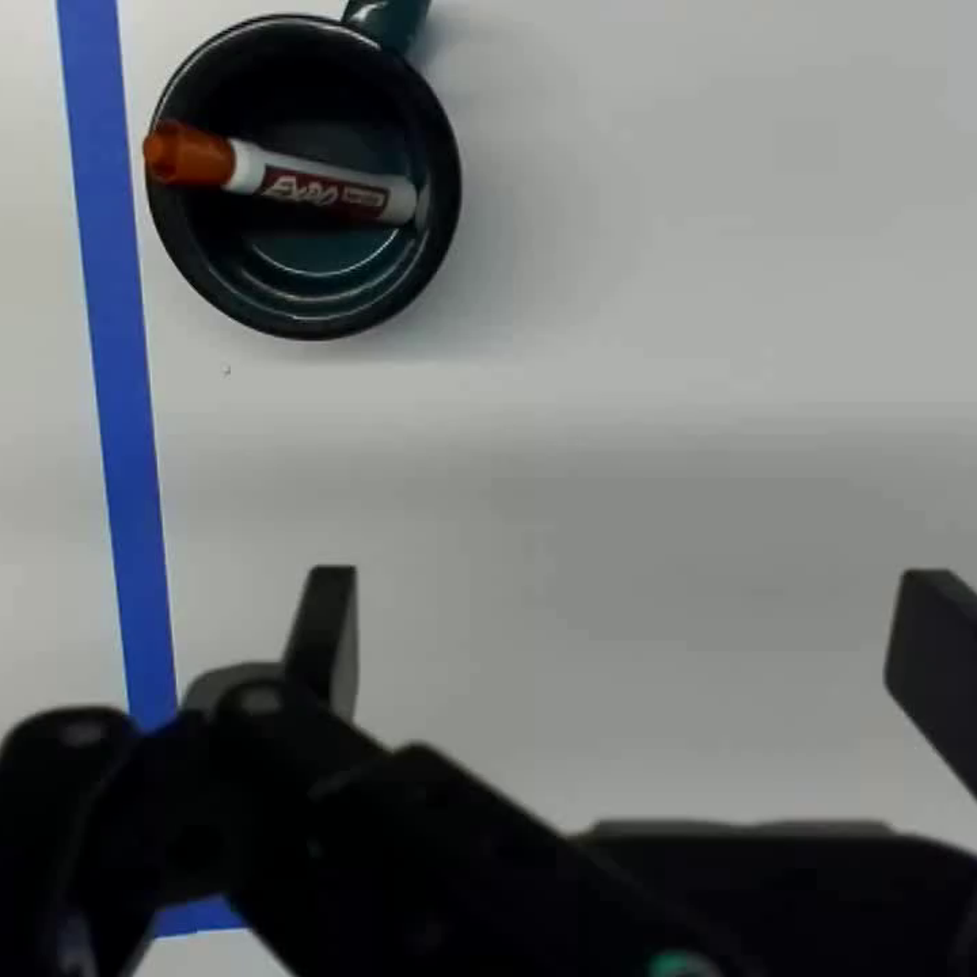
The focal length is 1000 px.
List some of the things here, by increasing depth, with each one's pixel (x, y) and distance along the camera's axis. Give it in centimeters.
orange and white marker: [175, 152]; 30.7 cm
dark green mug: [345, 92]; 38.1 cm
blue tape: [129, 562]; 46.4 cm

